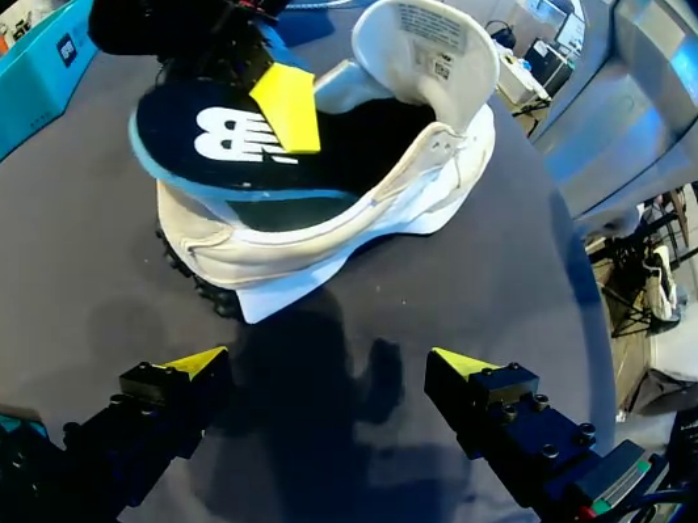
**What distance separates the surface at <345, 312> from the camera (meters)? Leave out the unit.**
0.19

**What distance is the surface at <225, 435> from the camera at (meters)? Leave out the unit.**
0.15

**I'm trying to figure out how much farther back the surface at <289, 378> is than the surface at <205, 375>. Any idea (meters)? Leave out the unit.**
0.09

**Can you measure the surface at <486, 50> to the surface at <345, 312> (meters)? Leave out the unit.**
0.17

**In this photo, does the surface at <185, 378> lie less than 0.026 metres from the point the shot was taken from?**
No.

**What depth would a depth sensor at the camera report for the surface at <406, 403> (meters)? Leave out the unit.**
0.18

**From this vantage point, how far off is the surface at <486, 50> (meters)? Leave out the unit.**
0.07

